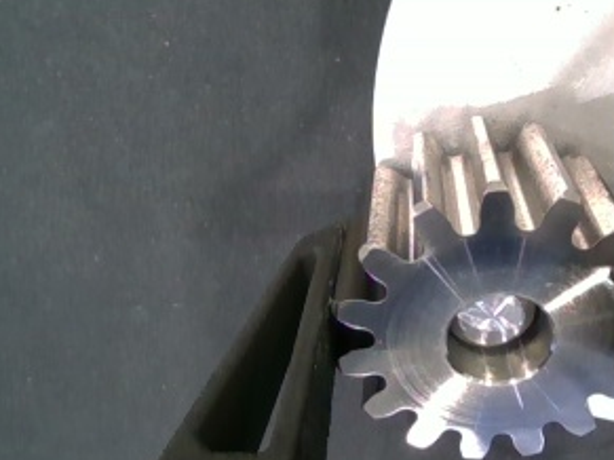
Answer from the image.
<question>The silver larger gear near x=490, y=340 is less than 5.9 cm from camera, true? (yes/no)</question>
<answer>No</answer>
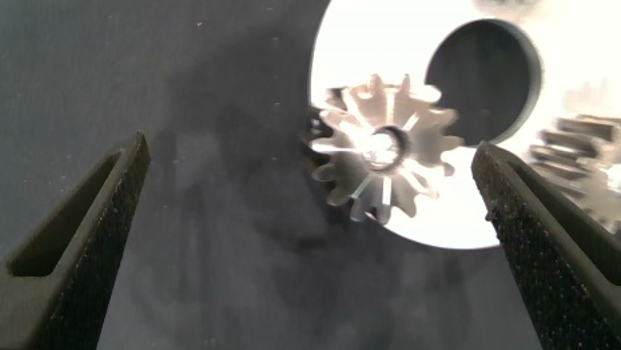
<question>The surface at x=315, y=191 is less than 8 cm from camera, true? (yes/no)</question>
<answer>No</answer>
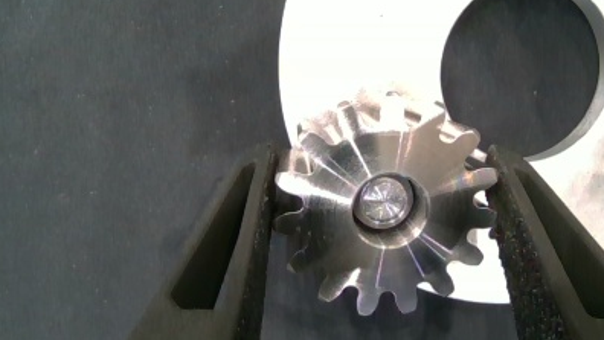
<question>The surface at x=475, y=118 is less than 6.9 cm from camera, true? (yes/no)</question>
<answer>No</answer>
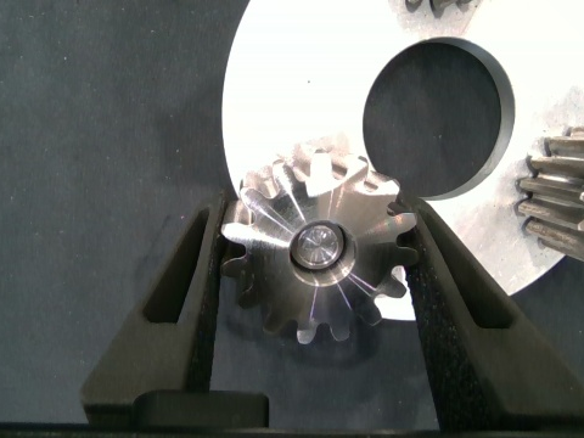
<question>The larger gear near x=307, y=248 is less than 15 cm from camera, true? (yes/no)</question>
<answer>Yes</answer>
